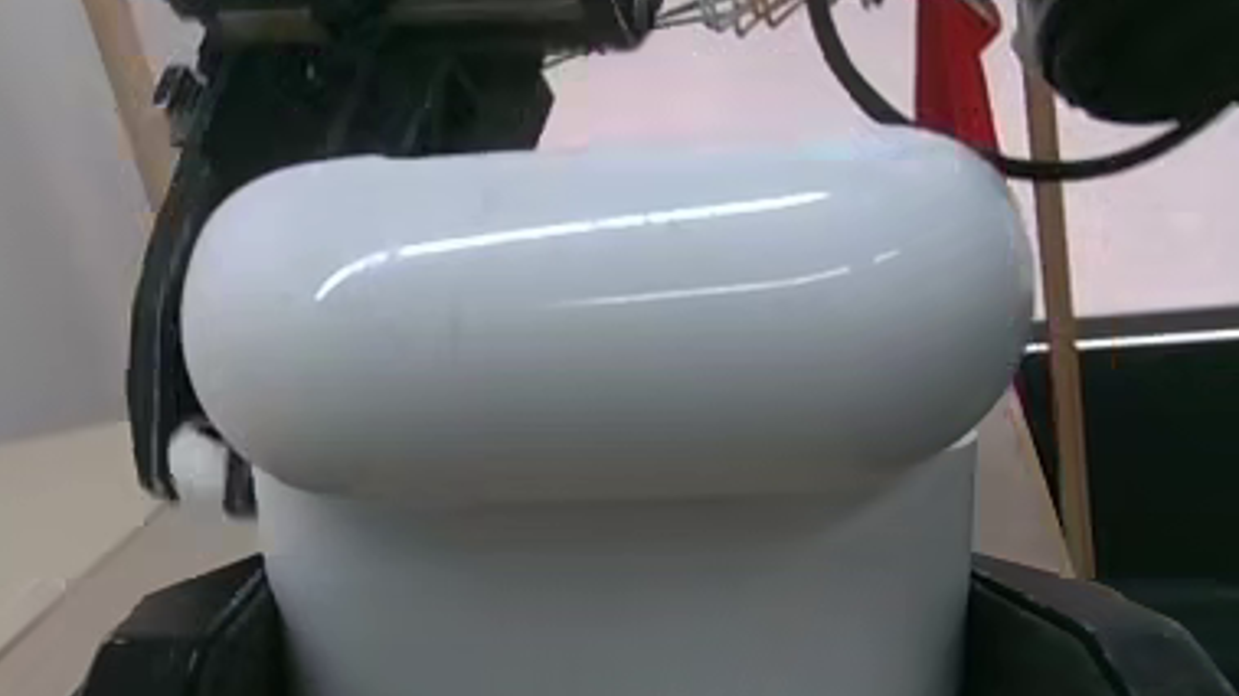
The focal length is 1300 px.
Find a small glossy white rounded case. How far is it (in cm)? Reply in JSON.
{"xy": [603, 426], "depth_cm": 7.6}
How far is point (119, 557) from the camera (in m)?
0.588
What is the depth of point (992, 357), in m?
0.074
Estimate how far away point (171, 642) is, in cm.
8.1
